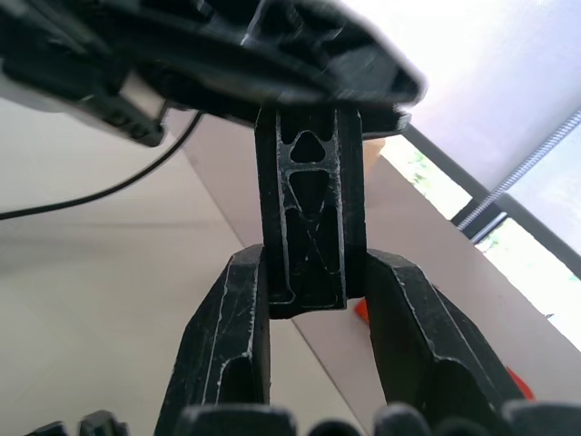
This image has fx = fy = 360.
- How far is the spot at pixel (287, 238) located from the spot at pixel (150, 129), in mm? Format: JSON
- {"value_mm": 56}
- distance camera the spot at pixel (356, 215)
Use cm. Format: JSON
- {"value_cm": 9.1}
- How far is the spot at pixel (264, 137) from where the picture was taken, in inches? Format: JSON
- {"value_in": 3.6}
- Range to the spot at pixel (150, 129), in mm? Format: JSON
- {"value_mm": 108}
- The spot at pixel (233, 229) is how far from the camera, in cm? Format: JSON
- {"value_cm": 36.5}
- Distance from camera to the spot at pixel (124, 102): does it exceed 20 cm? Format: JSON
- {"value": false}
